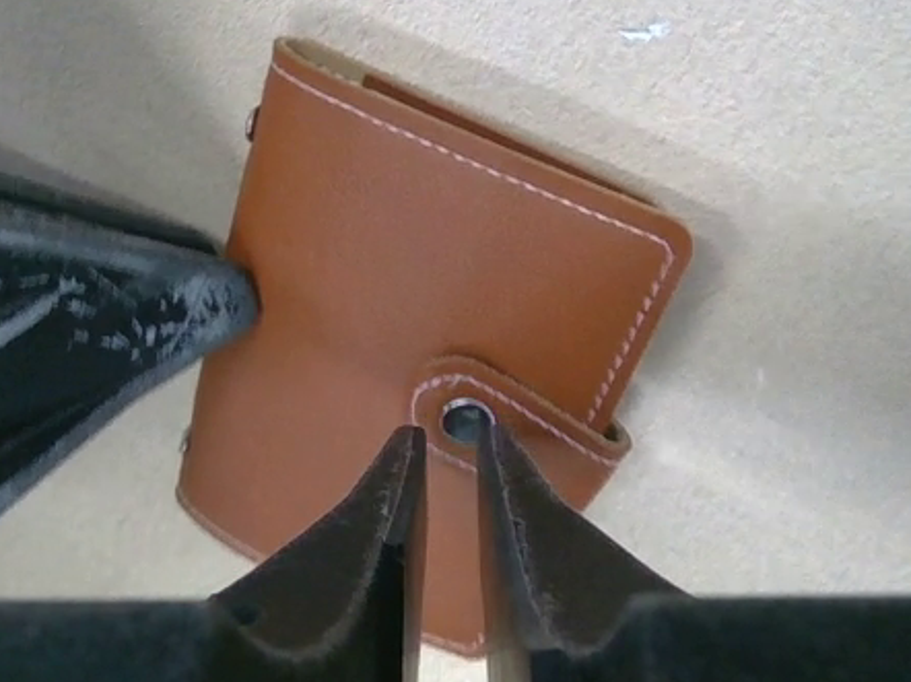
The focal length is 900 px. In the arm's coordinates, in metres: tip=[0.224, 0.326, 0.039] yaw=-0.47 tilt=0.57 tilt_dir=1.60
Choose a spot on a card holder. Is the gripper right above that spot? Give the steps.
Card holder: pixel (464, 273)
Going straight down, the gripper lands at: (467, 416)
Error right in the picture ≈ -0.002 m
Error up in the picture ≈ 0.025 m
Picture right, in the arm's axes = (cos(yaw), sin(yaw)) = (cos(-0.47), sin(-0.47)) = (0.892, -0.453)
Picture up, in the arm's axes = (-sin(yaw), cos(yaw)) = (0.453, 0.892)
Move = error right · picture right + error up · picture up = -0.002 · (0.892, -0.453) + 0.025 · (0.453, 0.892) = (0.010, 0.023) m
Target = tip + move = (0.224, 0.326) + (0.010, 0.023) = (0.234, 0.349) m
Distance to move = √(0.010² + 0.023²) = 0.025 m
Lined up (within 0.02 m)? 0.025 ≥ 0.02, so no
